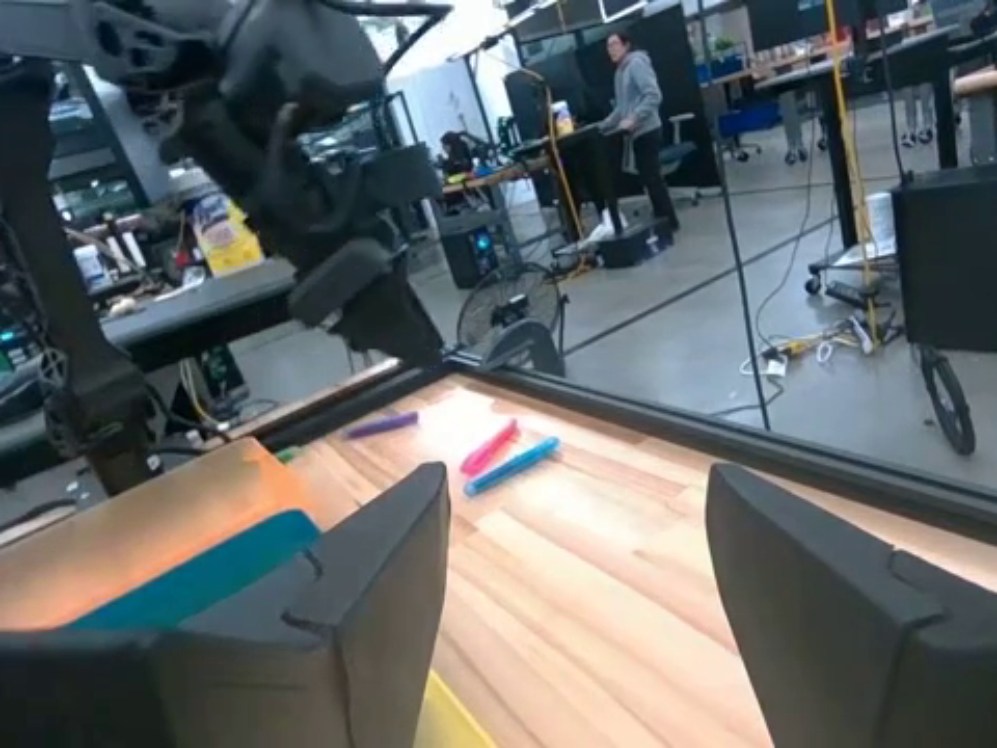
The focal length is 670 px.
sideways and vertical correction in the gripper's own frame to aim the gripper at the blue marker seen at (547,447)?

1.2 cm to the right, then 19.1 cm down

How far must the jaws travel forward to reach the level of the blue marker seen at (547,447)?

40.0 cm

